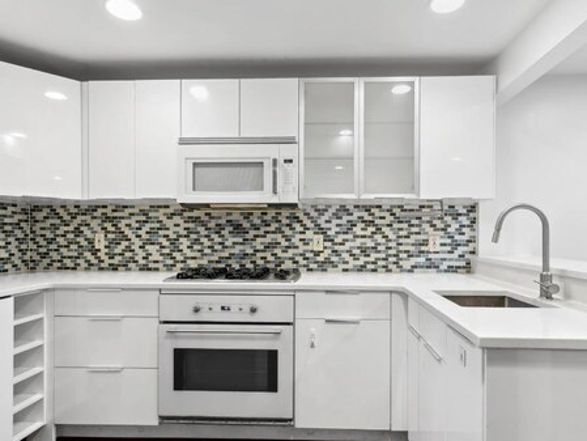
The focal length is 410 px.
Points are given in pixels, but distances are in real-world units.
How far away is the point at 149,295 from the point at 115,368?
1.49 ft

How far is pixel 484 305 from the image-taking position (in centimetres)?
208

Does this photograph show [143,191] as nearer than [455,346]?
No

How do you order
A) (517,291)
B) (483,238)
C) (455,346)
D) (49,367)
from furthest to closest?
(483,238), (49,367), (517,291), (455,346)

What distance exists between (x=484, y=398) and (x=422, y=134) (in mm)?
1803

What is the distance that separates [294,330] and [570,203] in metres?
2.14

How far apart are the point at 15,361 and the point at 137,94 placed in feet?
5.60

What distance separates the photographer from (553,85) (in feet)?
9.21

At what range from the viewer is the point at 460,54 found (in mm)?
2544

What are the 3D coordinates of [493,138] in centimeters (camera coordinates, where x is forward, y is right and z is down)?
(250, 125, -51)

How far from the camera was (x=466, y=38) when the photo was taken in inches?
91.9

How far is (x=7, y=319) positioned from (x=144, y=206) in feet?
3.76

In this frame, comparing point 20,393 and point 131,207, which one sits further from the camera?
point 131,207

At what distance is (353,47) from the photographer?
2.47 metres

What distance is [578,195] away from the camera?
2770 millimetres

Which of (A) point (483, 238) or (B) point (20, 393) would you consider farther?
(A) point (483, 238)

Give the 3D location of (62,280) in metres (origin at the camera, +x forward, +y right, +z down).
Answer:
(2.42, -1.34, 0.35)

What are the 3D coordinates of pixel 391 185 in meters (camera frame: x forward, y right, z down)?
(2.57, 0.63, -0.22)

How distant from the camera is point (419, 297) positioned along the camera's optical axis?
179 cm

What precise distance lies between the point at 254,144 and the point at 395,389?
1657mm

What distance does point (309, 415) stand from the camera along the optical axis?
2226 millimetres

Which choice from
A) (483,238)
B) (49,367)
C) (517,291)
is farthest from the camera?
(483,238)

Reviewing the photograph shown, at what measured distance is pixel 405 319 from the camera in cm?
221
